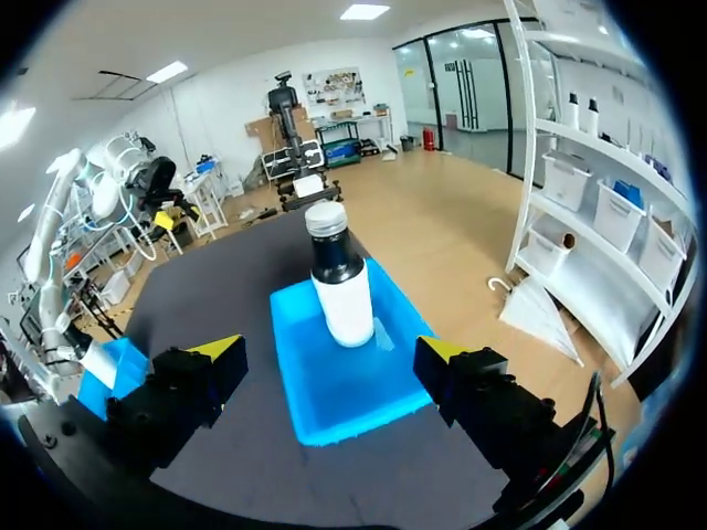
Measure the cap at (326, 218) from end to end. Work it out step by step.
Real span ~ 3.8 cm
Edges: (306, 224), (345, 213)
Span in the image = sqrt((345 - 306)**2 + (224 - 213)**2) = 41 px
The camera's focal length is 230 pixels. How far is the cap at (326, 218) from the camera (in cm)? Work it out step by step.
Distance = focal length * real span / span in the image = 230 * 3.8 / 41 = 21.3 cm
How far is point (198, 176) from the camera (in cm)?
227.7
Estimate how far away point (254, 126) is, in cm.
331.6
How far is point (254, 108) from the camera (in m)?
3.28
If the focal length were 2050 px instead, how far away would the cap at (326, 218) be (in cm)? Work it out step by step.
Distance = focal length * real span / span in the image = 2050 * 3.8 / 41 = 190.0 cm
